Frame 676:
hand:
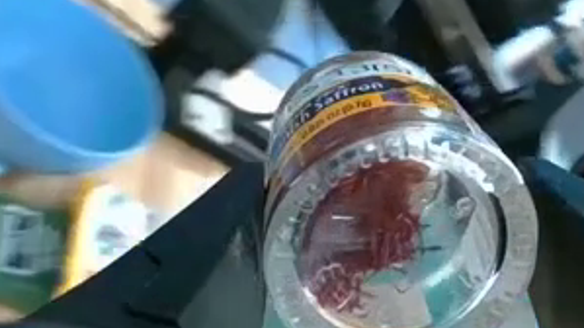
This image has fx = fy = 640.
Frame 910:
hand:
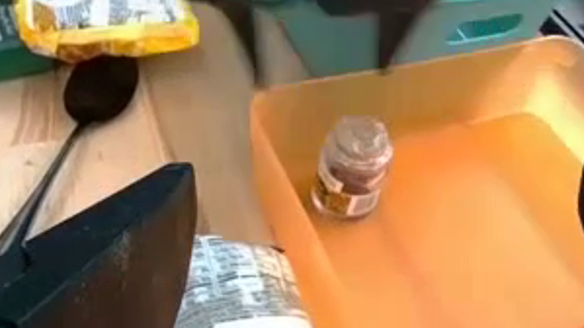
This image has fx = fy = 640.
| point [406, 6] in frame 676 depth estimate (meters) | 0.19 |
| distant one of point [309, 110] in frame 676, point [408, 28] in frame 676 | point [408, 28] in frame 676 |
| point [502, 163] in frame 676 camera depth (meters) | 0.09 |
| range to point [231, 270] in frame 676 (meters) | 0.08 |
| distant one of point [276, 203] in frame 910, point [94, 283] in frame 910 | point [276, 203] in frame 910 |
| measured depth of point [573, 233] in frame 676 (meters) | 0.08 |
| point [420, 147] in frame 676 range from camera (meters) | 0.09 |
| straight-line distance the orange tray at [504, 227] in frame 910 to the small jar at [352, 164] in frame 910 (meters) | 0.12 |
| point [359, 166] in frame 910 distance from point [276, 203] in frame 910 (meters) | 0.05 |
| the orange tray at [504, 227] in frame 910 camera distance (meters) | 0.41 |
